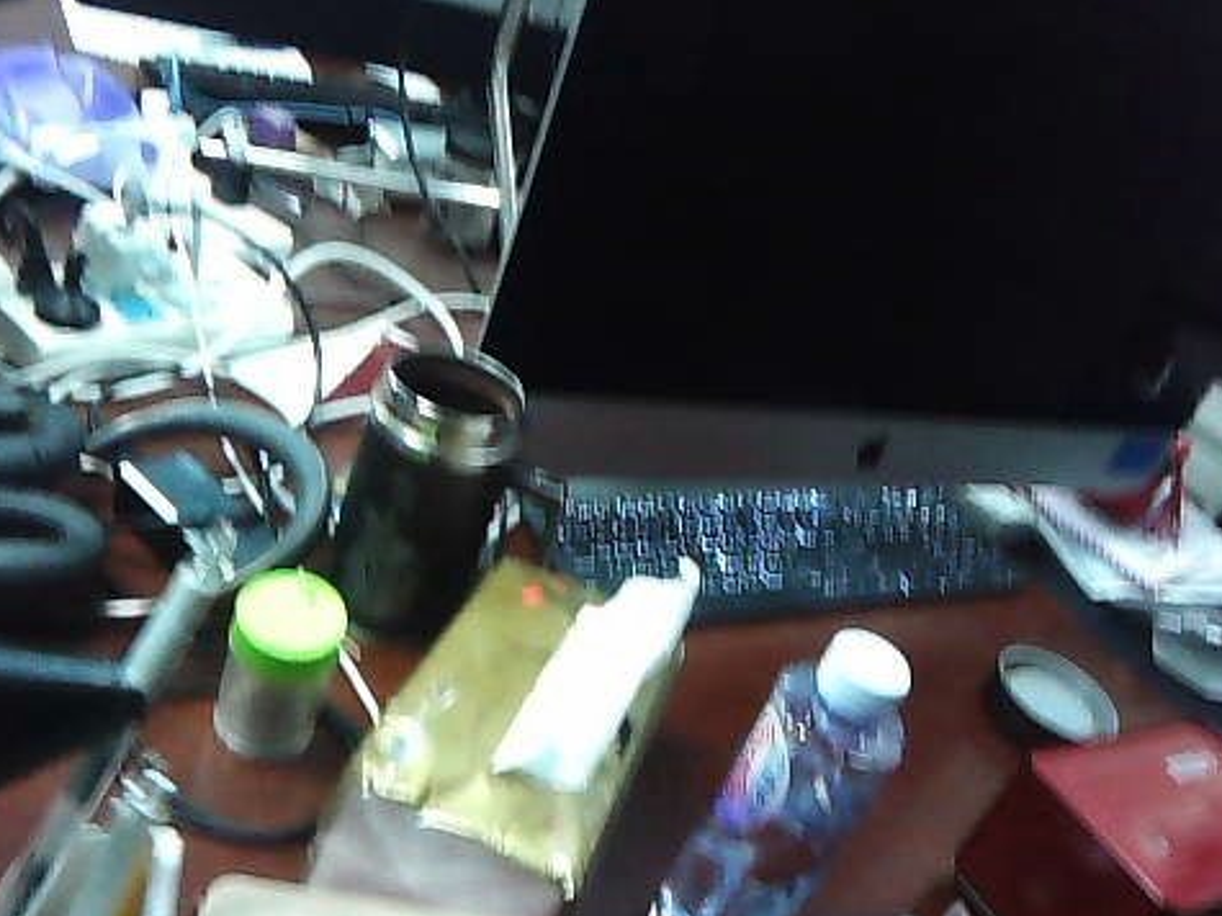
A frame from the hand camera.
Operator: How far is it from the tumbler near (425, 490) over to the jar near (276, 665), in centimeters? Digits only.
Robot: 12.5
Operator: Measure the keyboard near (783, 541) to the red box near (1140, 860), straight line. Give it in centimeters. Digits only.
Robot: 36.2
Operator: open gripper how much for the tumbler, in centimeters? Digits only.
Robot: 8.0
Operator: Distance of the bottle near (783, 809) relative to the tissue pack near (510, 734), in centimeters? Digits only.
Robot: 11.6
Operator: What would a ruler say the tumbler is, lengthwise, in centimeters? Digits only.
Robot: 16.2
